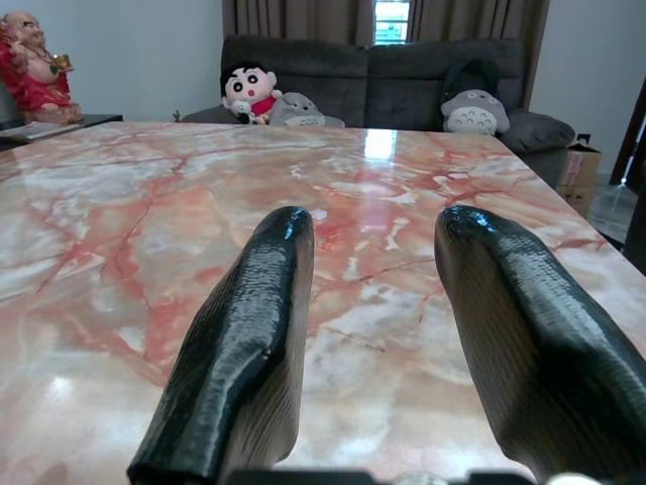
Query: From where this photo was taken, how far away is point (x=418, y=336), in centimeters?
Result: 26.8 centimeters.
Query: From where this photo was taken, how far away is point (x=45, y=384), in centimeters?
Result: 22.9 centimeters.
Query: From where this photo was taken, how far away is point (x=394, y=390), in centimeters?
Result: 22.7 centimeters.
Query: From where this photo was taken, how far away is point (x=380, y=241), in centimeters?
Result: 39.3 centimeters.
